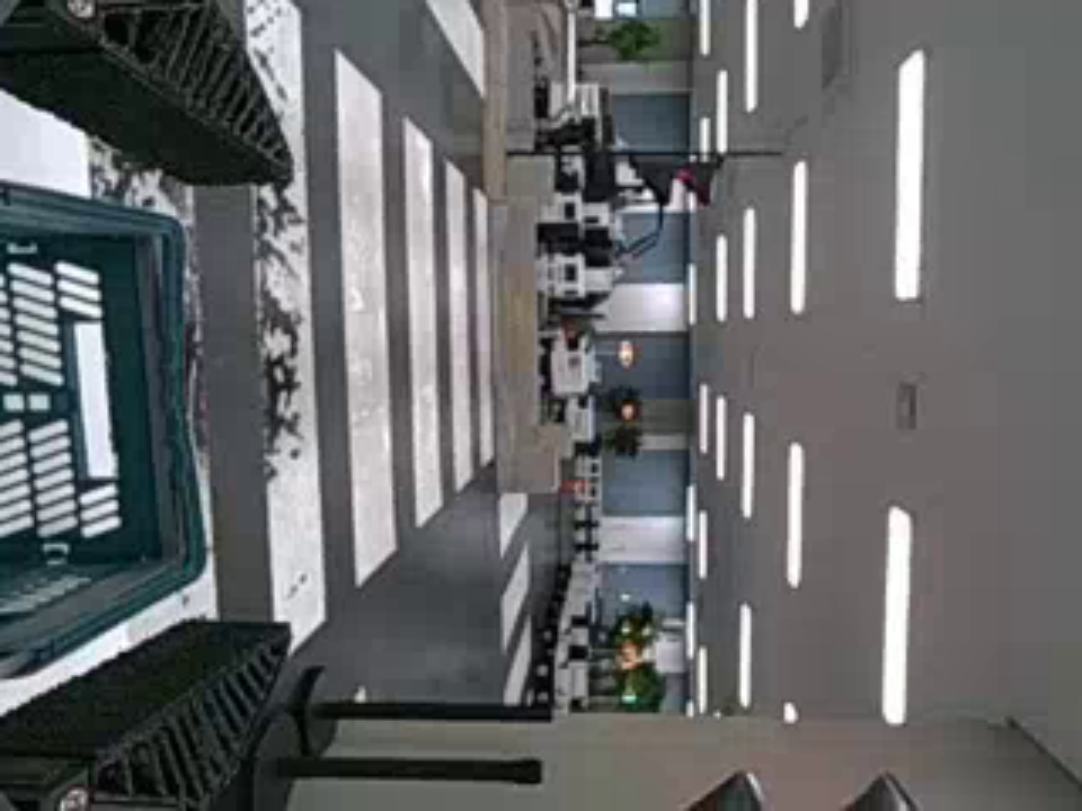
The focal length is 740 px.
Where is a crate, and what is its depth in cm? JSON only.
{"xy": [72, 447], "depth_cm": 41.2}
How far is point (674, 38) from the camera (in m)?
12.999
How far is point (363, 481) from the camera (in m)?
3.261
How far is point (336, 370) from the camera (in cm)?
294.5
